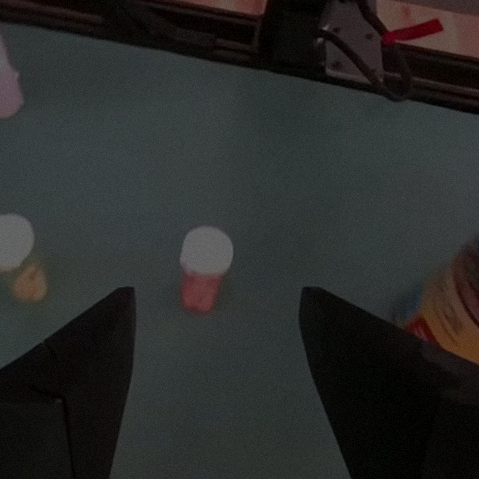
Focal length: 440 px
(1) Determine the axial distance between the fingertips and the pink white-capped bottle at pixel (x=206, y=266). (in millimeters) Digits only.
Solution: 104
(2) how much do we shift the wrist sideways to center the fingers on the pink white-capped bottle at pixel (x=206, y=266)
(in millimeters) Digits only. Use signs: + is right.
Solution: -1
